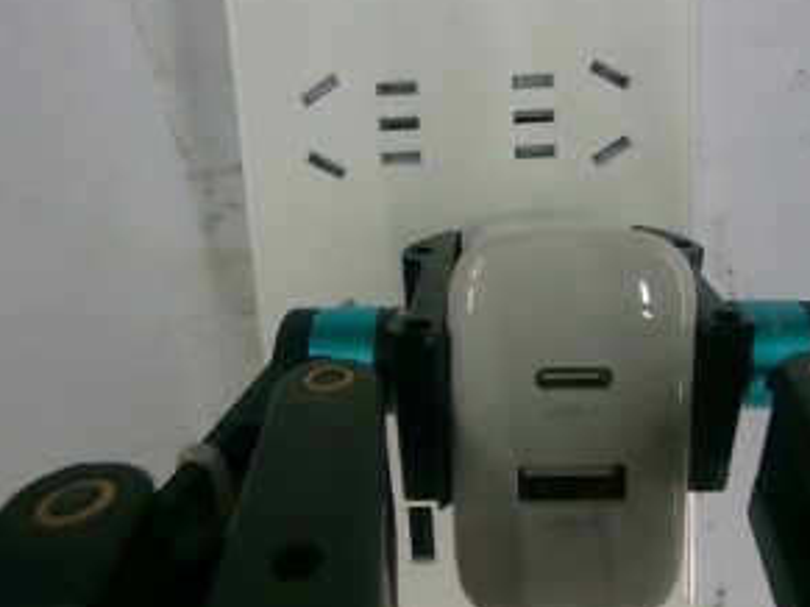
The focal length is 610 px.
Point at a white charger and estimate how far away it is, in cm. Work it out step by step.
Position in the image: (569, 296)
Opposite edges: (455, 424), (688, 424)
Size in pixels = 688 - 455 = 233 px
Real size ≈ 3.3 cm
Depth = focal length · real size / size in pixels = 610 · 3.3 / 233 = 8.6 cm
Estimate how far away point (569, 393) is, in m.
0.084
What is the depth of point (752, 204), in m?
0.143
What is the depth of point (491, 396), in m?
0.085
